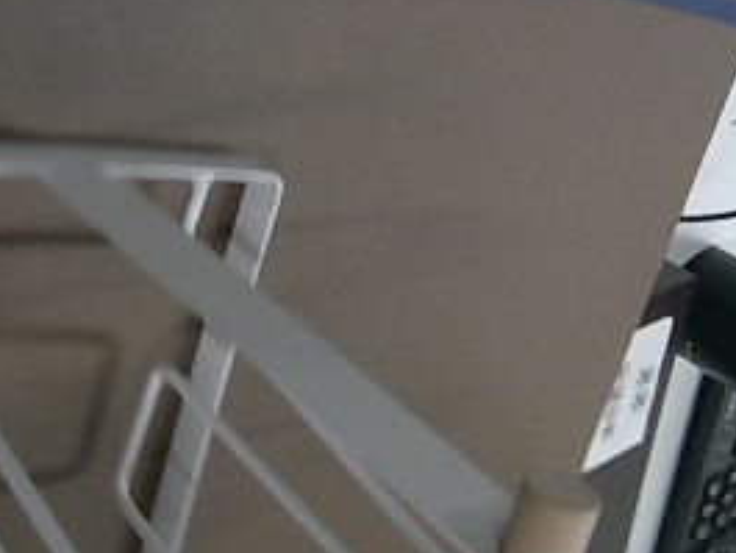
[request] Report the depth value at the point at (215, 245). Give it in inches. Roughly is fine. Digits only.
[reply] 14
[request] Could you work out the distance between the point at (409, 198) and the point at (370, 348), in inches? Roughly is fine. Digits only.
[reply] 2
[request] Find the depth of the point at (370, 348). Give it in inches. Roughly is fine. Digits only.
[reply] 17
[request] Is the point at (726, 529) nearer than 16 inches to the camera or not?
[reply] no
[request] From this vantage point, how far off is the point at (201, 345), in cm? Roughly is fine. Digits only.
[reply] 38
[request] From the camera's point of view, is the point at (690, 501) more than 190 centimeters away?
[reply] no
